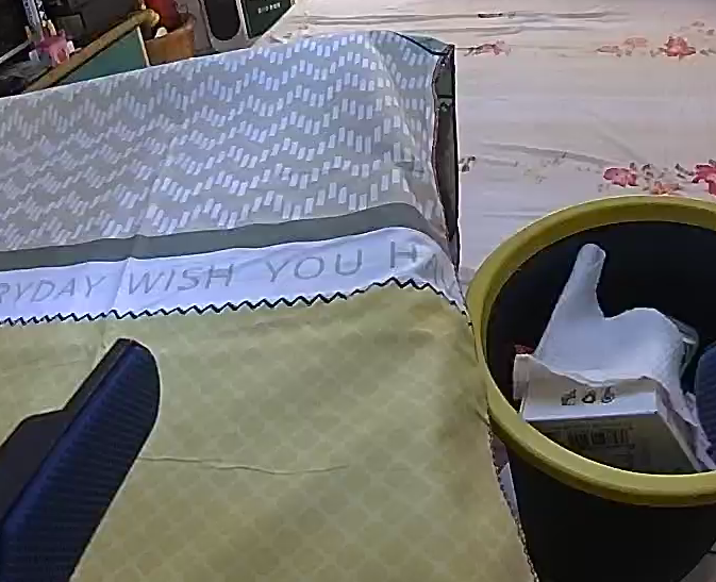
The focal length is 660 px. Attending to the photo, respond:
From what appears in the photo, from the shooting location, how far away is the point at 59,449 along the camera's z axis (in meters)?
0.084

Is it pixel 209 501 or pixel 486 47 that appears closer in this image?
pixel 209 501

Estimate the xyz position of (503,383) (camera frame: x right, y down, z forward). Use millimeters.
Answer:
(86, 57, 387)

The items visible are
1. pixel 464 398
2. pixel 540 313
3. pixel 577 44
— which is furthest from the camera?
pixel 577 44

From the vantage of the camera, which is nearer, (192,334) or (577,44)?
(192,334)

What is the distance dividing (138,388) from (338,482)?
0.163 m

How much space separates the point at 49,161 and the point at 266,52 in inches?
8.52

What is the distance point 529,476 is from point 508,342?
103 mm

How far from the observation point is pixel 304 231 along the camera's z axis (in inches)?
15.30

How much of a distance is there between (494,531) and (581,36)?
6.226 ft

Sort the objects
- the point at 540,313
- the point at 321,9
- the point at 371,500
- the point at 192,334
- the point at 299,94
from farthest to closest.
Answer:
the point at 321,9, the point at 299,94, the point at 540,313, the point at 192,334, the point at 371,500

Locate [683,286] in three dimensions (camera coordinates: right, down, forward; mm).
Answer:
(226, 4, 419)

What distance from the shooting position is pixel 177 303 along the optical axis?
1.166ft

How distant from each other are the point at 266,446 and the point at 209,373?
0.055m

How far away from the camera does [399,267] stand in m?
0.349

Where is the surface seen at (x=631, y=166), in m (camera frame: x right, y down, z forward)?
(0.568, -0.247, 1.259)

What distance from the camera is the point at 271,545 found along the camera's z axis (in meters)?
0.240

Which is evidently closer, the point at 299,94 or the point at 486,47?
the point at 299,94

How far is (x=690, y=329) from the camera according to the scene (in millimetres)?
404

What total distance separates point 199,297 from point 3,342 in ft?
0.416

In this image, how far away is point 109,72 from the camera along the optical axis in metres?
2.039

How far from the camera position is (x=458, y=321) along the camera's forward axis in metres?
0.326

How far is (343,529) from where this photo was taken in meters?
0.241
